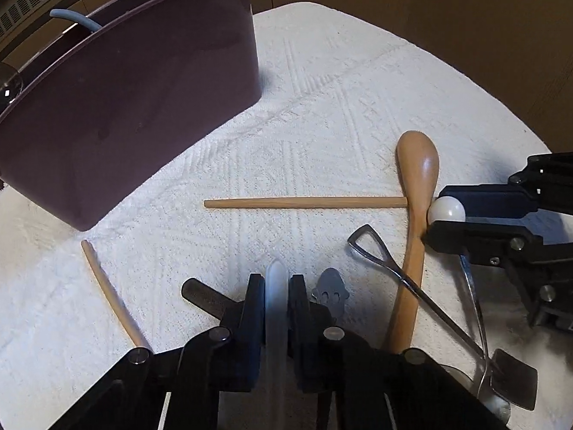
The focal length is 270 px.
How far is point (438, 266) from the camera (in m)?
0.125
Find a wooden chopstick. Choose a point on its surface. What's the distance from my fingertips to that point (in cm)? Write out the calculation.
Where the fingertips would meet: at (277, 283), depth ≈ 13.1 cm
Wooden chopstick: at (261, 202), depth ≈ 14.7 cm
Ahead = object depth − fingertip depth = 14.7 − 13.1 = 1.6 cm
Right of the fingertips ≈ -0.9 cm
Down from the fingertips ≈ -4.2 cm
Distance = √(ahead² + right² + down²) = √(1.6² + (-0.9)² + (-4.2)²) = 4.6 cm
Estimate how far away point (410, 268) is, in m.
0.123
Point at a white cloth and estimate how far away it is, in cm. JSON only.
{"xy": [345, 85], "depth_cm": 19.2}
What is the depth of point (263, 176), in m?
0.158
